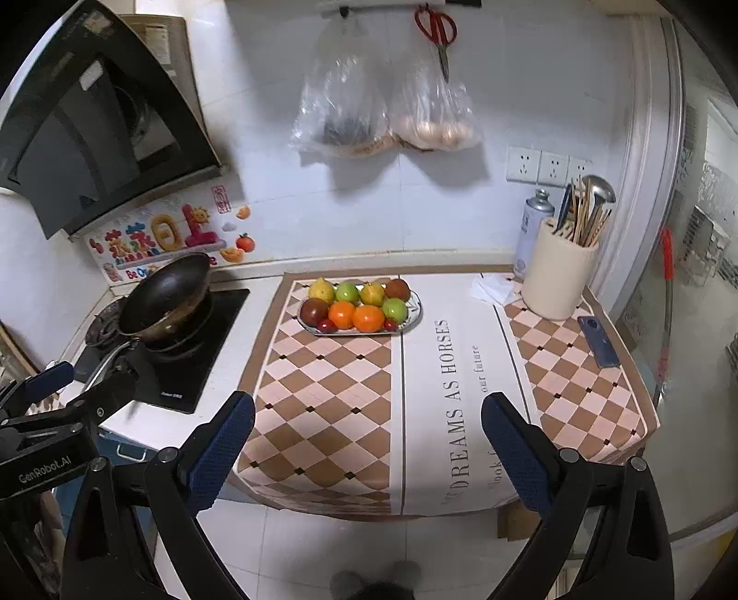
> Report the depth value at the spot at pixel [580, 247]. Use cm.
Approx. 44.3 centimetres.
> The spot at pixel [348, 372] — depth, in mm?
Approx. 542 millimetres.
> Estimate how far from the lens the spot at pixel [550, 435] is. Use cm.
Approx. 38.7 centimetres.
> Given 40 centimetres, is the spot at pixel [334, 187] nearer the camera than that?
No.
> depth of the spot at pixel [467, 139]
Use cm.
Approx. 44.9 centimetres.
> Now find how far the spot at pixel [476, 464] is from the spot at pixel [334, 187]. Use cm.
Approx. 64.9 centimetres.
